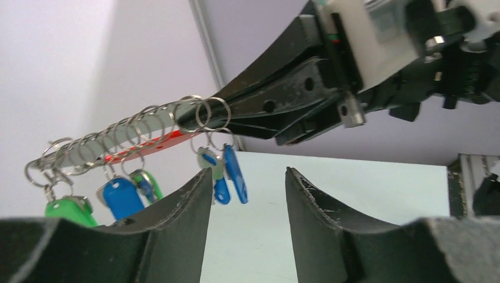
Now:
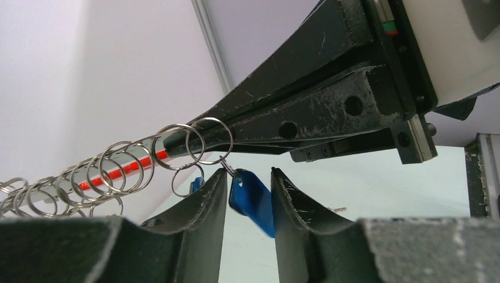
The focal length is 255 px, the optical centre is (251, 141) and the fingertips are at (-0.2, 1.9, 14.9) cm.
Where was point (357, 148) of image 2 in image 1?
[321, 127]
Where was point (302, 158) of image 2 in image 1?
[283, 141]
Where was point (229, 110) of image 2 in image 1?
[228, 94]
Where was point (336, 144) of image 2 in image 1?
[307, 125]
